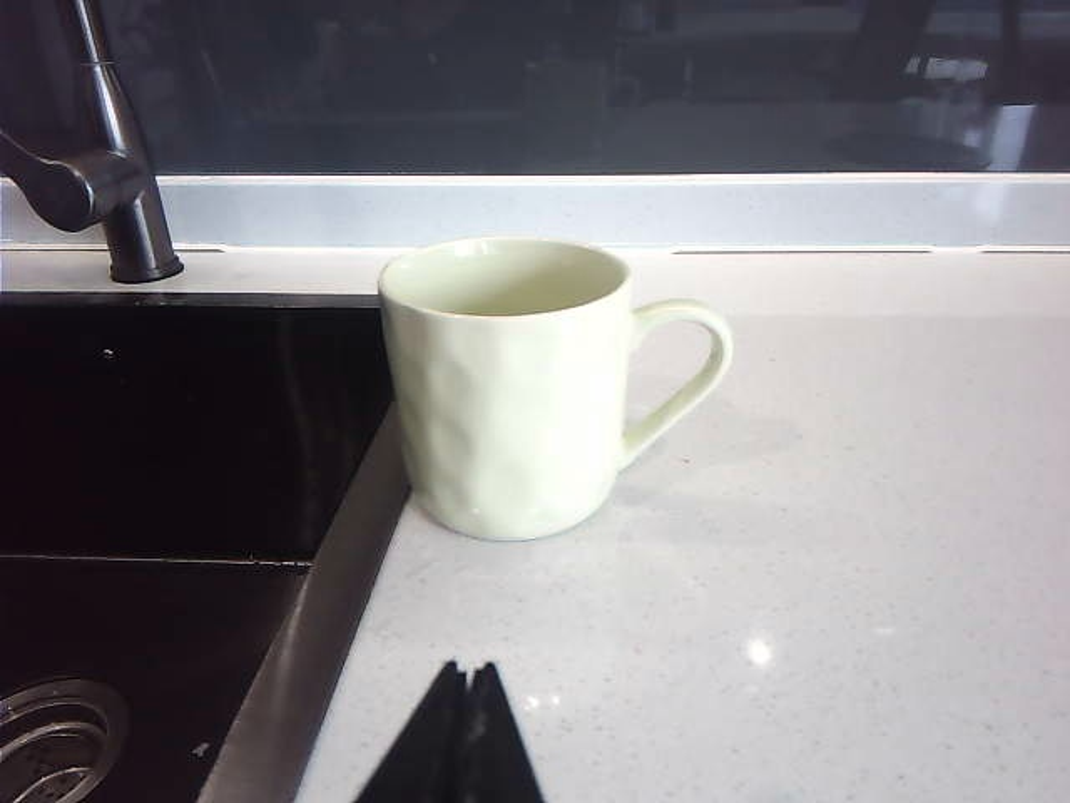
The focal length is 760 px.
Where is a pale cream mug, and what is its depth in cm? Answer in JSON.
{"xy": [504, 393], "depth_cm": 24.2}
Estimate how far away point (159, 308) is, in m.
0.470
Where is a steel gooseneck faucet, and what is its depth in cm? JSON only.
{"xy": [101, 151], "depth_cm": 50.7}
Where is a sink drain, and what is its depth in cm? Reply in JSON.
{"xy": [50, 736], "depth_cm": 21.9}
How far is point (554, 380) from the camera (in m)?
0.244
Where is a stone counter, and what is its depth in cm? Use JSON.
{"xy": [803, 571], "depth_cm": 26.4}
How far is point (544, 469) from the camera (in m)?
0.260
